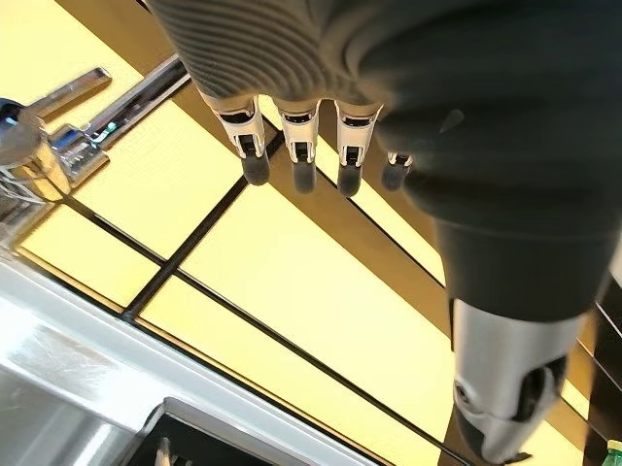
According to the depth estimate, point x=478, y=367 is 7 centimetres from the camera.
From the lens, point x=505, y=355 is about 7 centimetres away.
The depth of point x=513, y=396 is 7 centimetres.
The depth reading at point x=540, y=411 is 7 centimetres.
